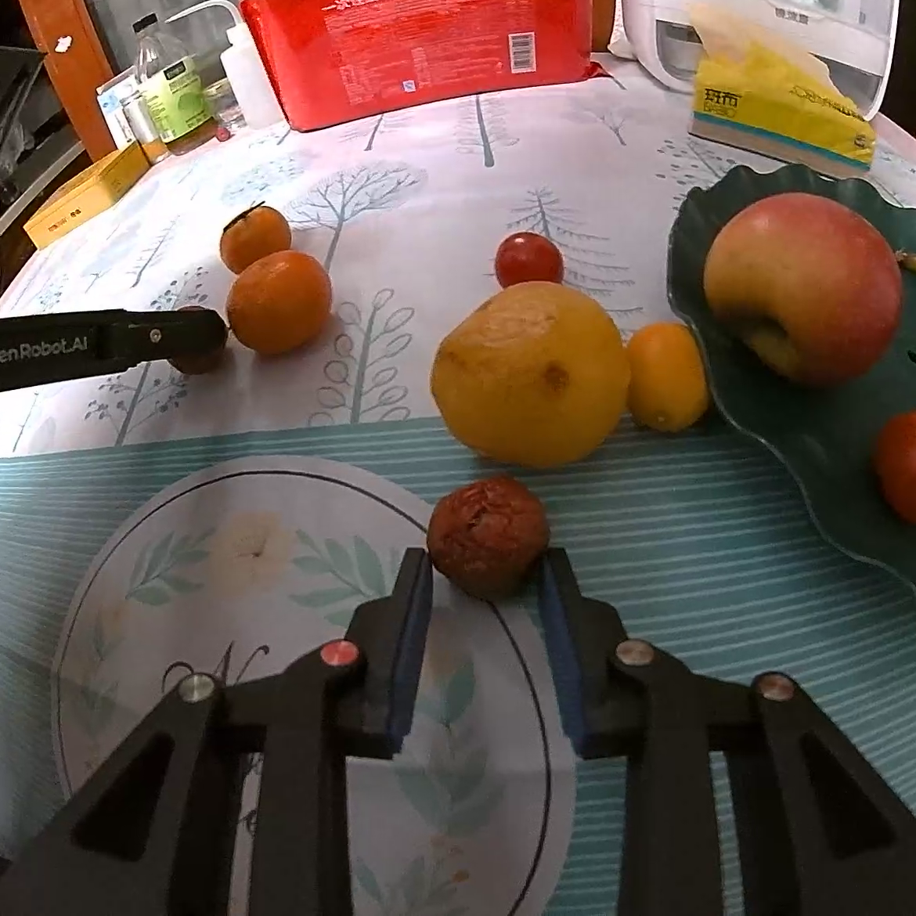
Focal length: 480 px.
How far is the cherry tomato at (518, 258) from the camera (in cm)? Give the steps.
Physical size ≈ 2.6 cm
Edge pixels: (494, 261), (562, 254)
Size in pixels = √((562 − 494)² + (261 − 254)²) = 68 px
Distance from the camera = focal length × physical size / size in pixels = 480 × 2.6 / 68 = 18.4 cm
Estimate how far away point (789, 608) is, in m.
0.112
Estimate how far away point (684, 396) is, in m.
0.128
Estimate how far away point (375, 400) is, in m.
0.170
